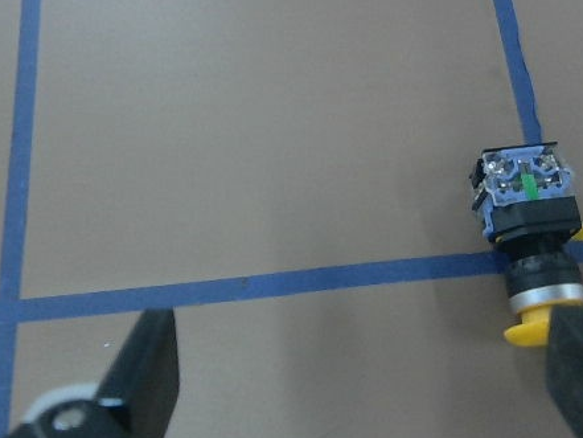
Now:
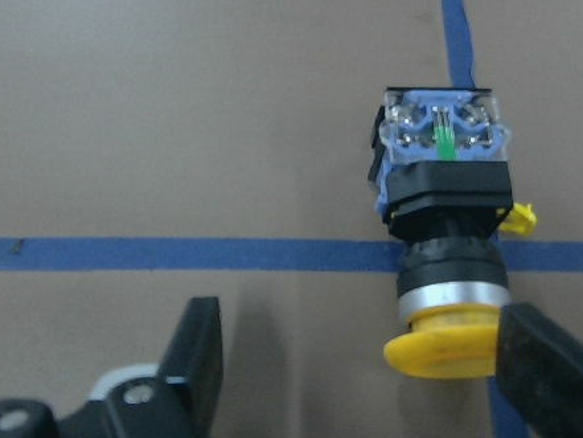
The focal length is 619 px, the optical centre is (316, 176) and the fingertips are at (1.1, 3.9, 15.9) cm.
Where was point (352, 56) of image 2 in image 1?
[445, 112]
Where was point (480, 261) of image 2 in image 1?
[565, 269]
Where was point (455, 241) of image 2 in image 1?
[546, 257]
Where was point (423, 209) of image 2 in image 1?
[521, 236]
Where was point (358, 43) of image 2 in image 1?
[449, 100]
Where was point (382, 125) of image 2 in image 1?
[484, 178]
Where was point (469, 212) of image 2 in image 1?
[552, 234]
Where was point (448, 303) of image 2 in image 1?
[546, 300]
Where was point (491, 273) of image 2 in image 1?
[572, 276]
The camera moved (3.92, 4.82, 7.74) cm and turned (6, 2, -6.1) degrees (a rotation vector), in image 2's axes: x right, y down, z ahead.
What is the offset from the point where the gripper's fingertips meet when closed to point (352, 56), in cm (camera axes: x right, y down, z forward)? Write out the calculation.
Same point in image 1: (445, 112)
Lens distortion: small
Corrected for the turn = (445, 112) rotated by (-6, -2, 6.1) degrees = (425, 190)
Disparity in y = 190 - 56 = 134 px
Pixels from centre = 190 - 176 = 14 px
Depth = (focal length * move down - pixels from centre * move ahead) / disparity = (619 * 4.82 - 14 * 7.74) / 134 = (2983.58 - 108.36) / 134 = 2875.22 / 134 = 21.5 cm
Right of the camera = (x - centre x) * depth / focal length = (352 - 316) * 21.5 / 619 = 1.3 cm
Down from the camera = (y - centre y) * depth / focal length = (56 - 176) * 21.5 / 619 = -4.2 cm
From the fingertips = (right, down, depth) - fingertips = (1.3, -4.2, 21.5) - (1.1, 3.9, 15.9) = (0.2, -8.1, 5.6) cm
Between the fingers? no
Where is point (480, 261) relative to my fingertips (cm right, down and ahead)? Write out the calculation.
Same point in image 1: (565, 269)
Lens distortion: small
Corrected for the turn = (565, 269) rotated by (-6, -2, 6.1) degrees = (531, 360)
Disparity in y = 360 - 261 = 99 px
Pixels from centre = 360 - 176 = 184 px
Depth = (focal length * move down - pixels from centre * move ahead) / disparity = (619 * 4.82 - 184 * 7.74) / 99 = (2983.58 - 1424.16) / 99 = 1559.42 / 99 = 15.8 cm
Right of the camera = (x - centre x) * depth / focal length = (480 - 316) * 15.8 / 619 = 4.2 cm
Down from the camera = (y - centre y) * depth / focal length = (261 - 176) * 15.8 / 619 = 2.2 cm
From the fingertips = (right, down, depth) - fingertips = (4.2, 2.2, 15.8) - (1.1, 3.9, 15.9) = (3.1, -1.7, -0.1) cm
Between the fingers? maybe
